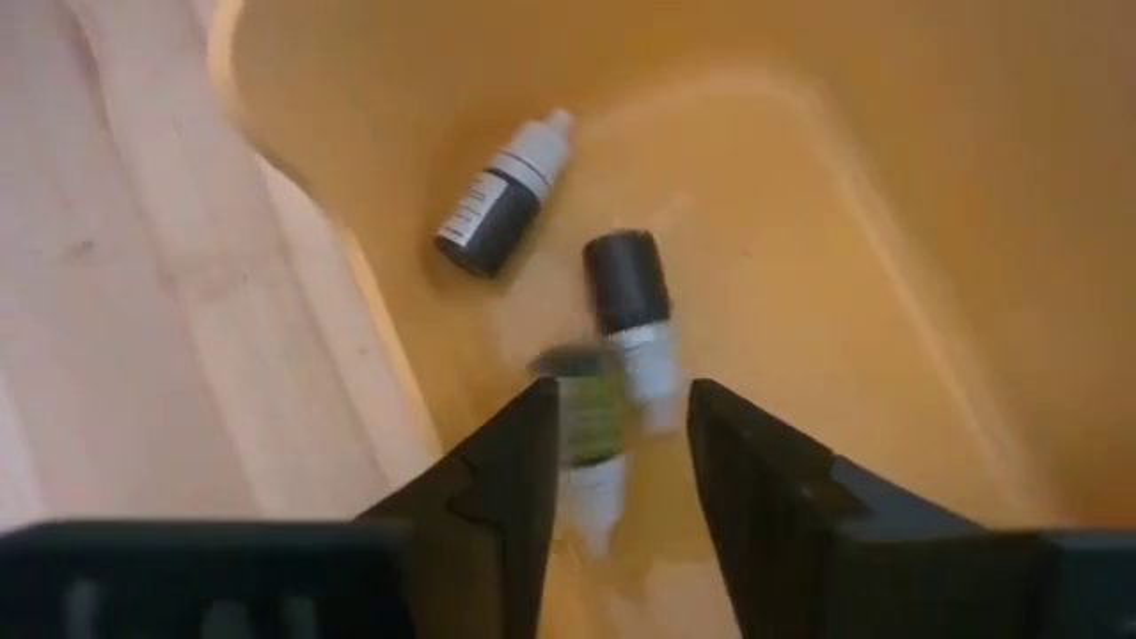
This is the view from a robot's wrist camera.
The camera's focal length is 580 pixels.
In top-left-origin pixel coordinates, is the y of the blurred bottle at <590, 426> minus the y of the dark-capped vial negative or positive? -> positive
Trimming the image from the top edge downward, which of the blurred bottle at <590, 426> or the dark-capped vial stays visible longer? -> the blurred bottle
